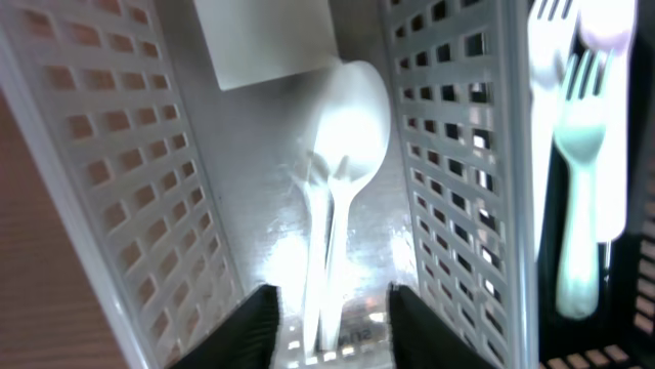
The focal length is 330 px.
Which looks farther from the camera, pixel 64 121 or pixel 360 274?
pixel 360 274

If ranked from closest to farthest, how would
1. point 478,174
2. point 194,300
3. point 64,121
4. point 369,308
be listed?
point 64,121 < point 478,174 < point 194,300 < point 369,308

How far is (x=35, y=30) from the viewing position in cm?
8.4

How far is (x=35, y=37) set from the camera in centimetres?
8.4

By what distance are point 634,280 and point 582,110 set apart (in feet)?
0.352

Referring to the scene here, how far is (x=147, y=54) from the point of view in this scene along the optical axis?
5.49 inches

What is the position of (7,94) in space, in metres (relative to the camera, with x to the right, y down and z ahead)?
(-0.078, -0.022, 0.080)

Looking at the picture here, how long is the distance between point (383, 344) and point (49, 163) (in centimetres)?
19.9

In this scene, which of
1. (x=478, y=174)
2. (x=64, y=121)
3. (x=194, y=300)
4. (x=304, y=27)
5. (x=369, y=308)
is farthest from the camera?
(x=369, y=308)

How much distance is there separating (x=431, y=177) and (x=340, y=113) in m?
0.054

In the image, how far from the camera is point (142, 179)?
0.118 m

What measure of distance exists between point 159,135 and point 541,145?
0.185 meters

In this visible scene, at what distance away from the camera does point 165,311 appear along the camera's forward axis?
0.115 metres

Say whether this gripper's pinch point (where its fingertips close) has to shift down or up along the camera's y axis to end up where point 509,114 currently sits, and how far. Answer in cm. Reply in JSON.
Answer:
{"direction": "up", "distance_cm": 5.2}

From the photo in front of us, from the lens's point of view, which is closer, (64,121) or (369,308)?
(64,121)

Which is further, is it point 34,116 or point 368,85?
point 368,85

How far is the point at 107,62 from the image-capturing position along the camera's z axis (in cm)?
11.1

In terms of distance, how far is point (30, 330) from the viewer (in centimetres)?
19.1

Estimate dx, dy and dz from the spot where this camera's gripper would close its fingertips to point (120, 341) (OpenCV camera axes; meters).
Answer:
(-0.062, 0.013, 0.003)

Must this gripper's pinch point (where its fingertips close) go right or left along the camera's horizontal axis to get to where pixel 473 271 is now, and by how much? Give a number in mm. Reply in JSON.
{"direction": "right", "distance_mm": 56}

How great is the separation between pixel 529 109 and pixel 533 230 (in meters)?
0.036

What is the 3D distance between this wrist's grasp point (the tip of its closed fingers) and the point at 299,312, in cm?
11.6

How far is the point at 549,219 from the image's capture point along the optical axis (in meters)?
0.190

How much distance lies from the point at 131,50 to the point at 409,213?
0.153 meters

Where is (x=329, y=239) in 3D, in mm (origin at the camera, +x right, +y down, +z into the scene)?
(-1, 31, 189)

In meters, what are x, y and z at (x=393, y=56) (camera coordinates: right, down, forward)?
(0.031, -0.062, 0.161)

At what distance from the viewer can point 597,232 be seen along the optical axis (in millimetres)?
191
